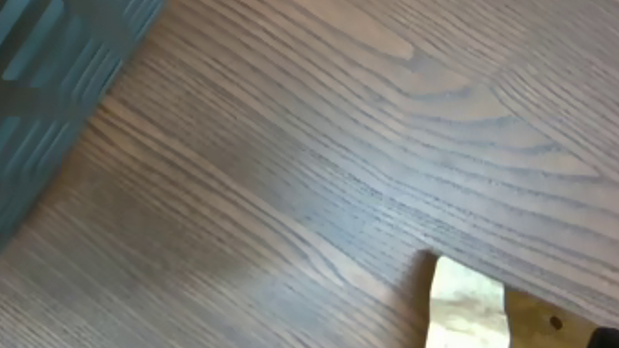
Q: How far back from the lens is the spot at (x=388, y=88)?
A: It's roughly 35.1 cm from the lens.
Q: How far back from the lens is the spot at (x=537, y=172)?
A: It's roughly 36.4 cm from the lens.
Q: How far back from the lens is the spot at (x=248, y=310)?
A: It's roughly 34.4 cm from the lens.
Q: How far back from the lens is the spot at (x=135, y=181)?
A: It's roughly 33.4 cm from the lens.
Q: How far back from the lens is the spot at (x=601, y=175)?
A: It's roughly 36.9 cm from the lens.
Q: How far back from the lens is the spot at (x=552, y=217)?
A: It's roughly 36.6 cm from the lens.
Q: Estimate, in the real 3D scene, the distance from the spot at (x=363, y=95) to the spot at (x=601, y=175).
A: It comes to 14.9 cm.
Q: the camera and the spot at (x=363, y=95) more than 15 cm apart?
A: Yep.
